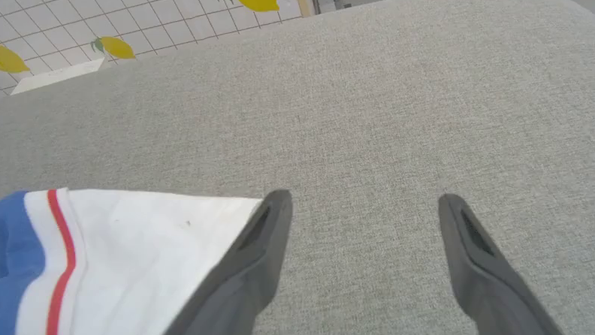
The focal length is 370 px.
At what distance from the camera does the point at x=409, y=168 appear in cm?
19.9
At what distance from the camera does the point at x=258, y=259 appear in cm?
8.3
At what distance from the camera does the point at x=361, y=61 appear in cm?
27.4
At what distance from the camera does the point at x=453, y=320 appear in cm?
14.6
At what distance from the camera does the point at x=7, y=24 appear in cm?
83.3
At what distance from the camera does the point at x=440, y=304 appear in cm?
15.1
